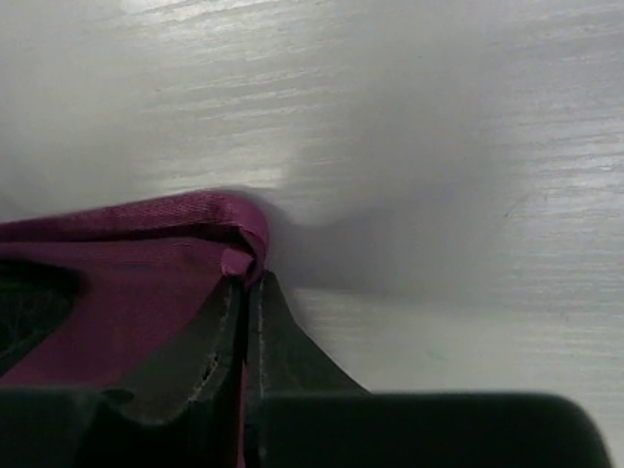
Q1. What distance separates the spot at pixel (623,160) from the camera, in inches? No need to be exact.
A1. Approximately 5 in.

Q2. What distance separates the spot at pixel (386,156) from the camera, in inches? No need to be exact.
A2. Approximately 5 in.

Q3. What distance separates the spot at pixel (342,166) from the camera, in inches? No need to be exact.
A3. Approximately 5 in.

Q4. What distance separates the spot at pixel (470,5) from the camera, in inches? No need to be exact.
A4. Approximately 5 in.

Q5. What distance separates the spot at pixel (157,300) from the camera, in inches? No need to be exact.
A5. Approximately 7 in.

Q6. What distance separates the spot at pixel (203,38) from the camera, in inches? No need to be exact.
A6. Approximately 5 in.

